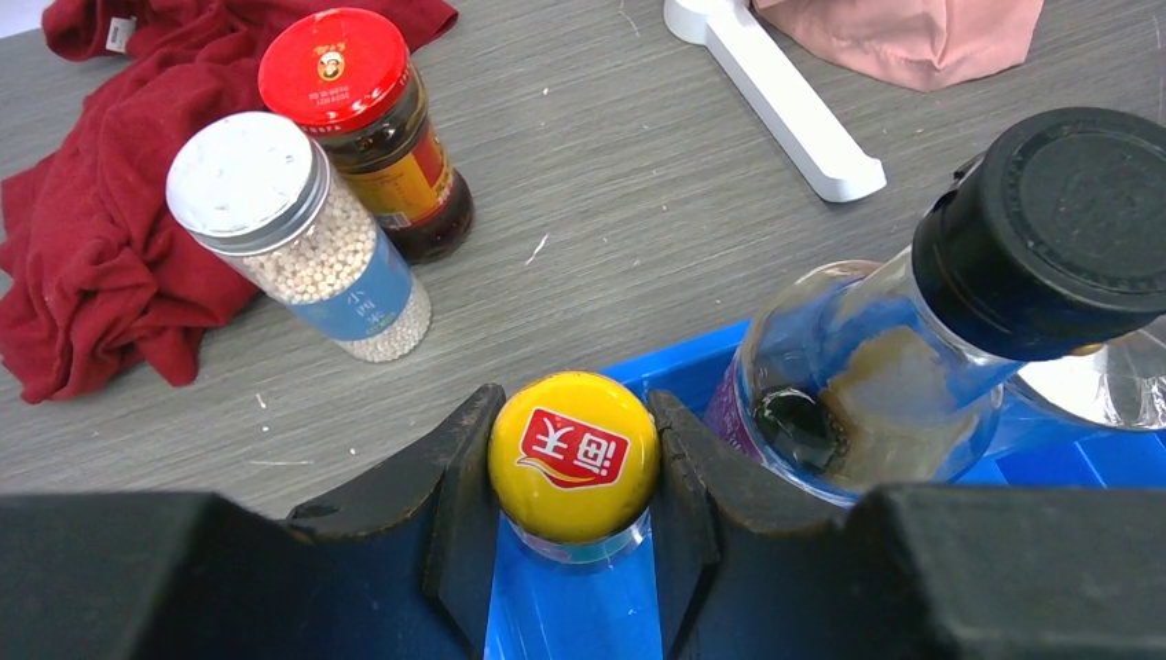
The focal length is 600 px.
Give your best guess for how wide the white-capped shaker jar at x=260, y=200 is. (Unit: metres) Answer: 0.057
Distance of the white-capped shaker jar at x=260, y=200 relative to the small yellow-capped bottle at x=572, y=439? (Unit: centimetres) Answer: 17.2
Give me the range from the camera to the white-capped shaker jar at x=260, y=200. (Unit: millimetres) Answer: 216
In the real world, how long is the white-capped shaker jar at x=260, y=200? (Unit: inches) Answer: 5.9
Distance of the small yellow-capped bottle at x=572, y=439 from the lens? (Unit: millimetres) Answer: 110
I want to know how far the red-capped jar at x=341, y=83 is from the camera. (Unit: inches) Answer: 9.8
